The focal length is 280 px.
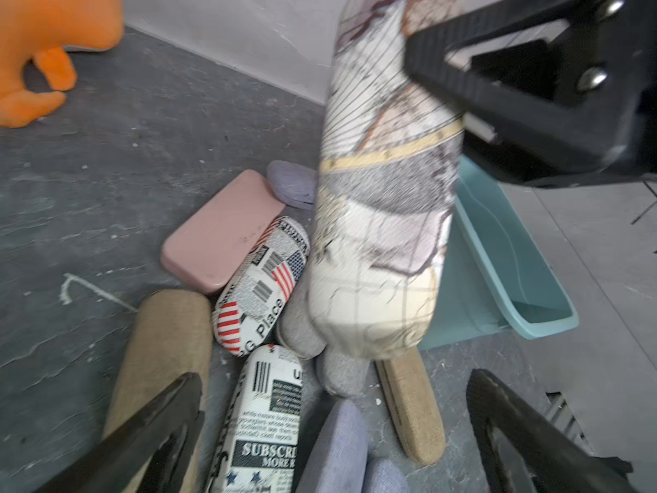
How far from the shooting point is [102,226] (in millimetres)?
271

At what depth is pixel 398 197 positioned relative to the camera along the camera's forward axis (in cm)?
11.1

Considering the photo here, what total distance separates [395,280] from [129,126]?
0.38 metres

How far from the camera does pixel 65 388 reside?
21.0 centimetres

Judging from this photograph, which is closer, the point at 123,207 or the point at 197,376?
the point at 197,376

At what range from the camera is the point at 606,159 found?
0.08 meters

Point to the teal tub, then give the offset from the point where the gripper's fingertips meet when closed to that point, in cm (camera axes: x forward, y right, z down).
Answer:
(510, 274), offset (36.1, 30.5, -0.4)

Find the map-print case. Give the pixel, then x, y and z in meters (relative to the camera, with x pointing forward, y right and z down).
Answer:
(387,214), at (0.112, 0.024, -0.012)

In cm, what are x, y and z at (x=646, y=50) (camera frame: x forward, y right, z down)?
(7.8, 9.6, -5.5)

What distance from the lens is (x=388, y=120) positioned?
10.7cm

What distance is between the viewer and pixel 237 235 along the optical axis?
1.027 feet

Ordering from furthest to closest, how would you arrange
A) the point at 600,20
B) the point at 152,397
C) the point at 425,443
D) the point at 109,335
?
the point at 425,443
the point at 109,335
the point at 152,397
the point at 600,20

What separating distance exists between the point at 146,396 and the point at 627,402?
812 millimetres

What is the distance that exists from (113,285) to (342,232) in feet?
0.81

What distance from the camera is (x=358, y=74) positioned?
10.7cm

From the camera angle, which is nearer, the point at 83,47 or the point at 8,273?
the point at 8,273

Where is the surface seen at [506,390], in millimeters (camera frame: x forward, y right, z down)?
(84, 54, 41)

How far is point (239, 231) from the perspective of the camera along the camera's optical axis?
1.037ft

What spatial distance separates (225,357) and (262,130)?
13.73 inches
